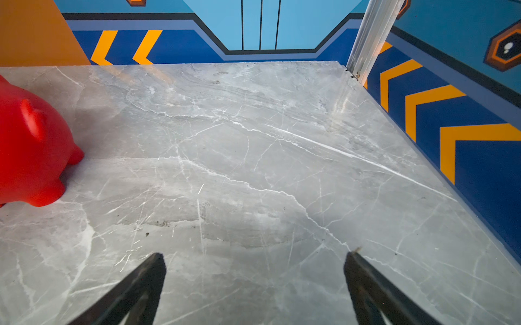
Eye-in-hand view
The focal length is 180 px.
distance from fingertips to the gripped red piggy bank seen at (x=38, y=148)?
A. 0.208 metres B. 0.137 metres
A
